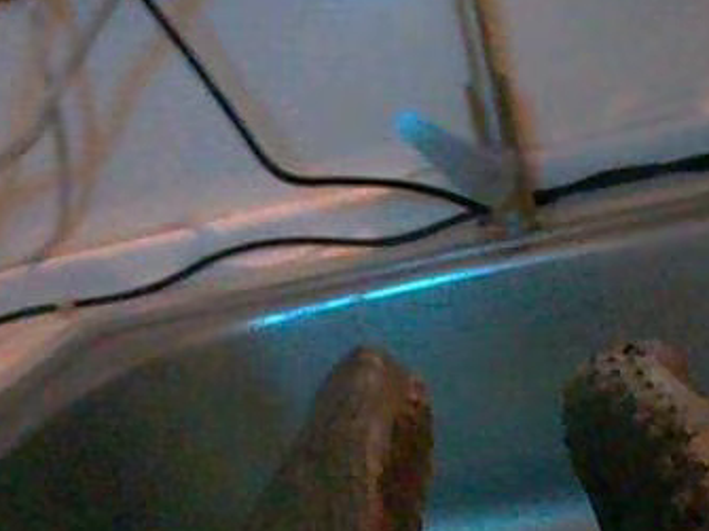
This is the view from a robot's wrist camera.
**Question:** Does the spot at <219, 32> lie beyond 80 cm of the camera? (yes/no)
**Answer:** no

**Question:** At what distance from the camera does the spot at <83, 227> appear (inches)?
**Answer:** It's 22.2 in away.

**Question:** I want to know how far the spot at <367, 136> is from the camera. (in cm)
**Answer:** I'd estimate 51.2 cm.

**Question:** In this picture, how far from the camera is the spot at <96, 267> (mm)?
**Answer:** I'd say 565 mm.

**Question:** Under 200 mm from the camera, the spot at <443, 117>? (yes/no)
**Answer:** no

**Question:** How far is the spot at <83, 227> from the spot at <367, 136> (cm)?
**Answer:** It comes to 19.4 cm.

